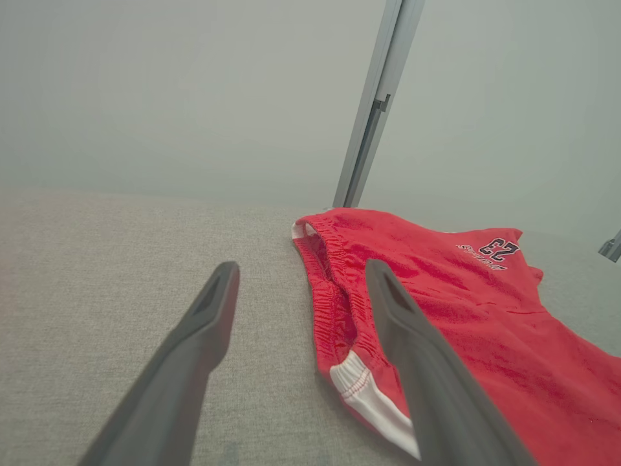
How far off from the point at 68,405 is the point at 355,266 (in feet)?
0.690

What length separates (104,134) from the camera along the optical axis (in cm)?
56.6

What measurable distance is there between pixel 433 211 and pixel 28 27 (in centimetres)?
87.3

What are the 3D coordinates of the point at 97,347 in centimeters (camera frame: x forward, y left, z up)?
(18.4, 12.8, -6.9)

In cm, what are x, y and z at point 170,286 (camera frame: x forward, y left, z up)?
(23.9, 10.6, -4.1)

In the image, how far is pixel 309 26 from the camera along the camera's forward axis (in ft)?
1.846

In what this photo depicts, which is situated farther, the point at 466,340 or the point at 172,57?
the point at 172,57

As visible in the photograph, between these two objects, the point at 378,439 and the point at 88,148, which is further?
the point at 88,148

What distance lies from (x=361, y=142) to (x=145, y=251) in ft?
1.818

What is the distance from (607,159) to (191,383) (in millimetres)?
1177

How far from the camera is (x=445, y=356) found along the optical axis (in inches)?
2.70

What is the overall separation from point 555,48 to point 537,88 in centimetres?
8.3

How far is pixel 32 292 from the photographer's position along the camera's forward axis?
0.209 metres

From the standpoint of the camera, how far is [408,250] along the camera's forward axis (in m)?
0.332

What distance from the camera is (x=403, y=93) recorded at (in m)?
0.669

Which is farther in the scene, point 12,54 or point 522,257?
point 12,54

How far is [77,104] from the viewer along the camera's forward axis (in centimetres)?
53.2

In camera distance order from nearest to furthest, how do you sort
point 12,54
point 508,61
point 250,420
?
1. point 250,420
2. point 12,54
3. point 508,61

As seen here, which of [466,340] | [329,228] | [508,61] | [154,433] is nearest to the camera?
[154,433]

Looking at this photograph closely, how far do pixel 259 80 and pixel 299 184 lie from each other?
0.728 feet

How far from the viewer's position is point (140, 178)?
2.029 ft

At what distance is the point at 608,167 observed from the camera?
869mm

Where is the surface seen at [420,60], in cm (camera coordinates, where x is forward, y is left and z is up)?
(64.0, -21.7, 34.1)
